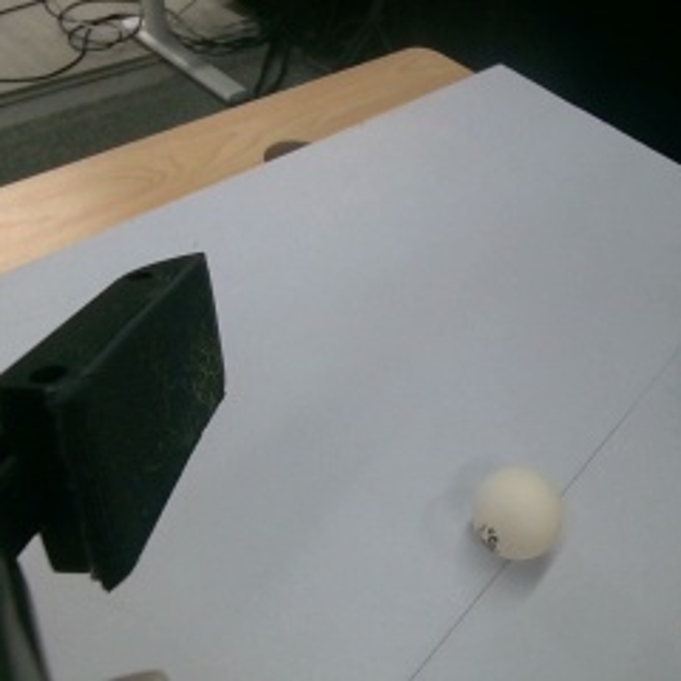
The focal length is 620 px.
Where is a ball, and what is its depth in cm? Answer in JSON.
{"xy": [517, 512], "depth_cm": 25.7}
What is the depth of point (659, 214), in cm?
49.3
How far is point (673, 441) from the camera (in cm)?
34.4
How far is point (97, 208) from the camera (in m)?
0.414
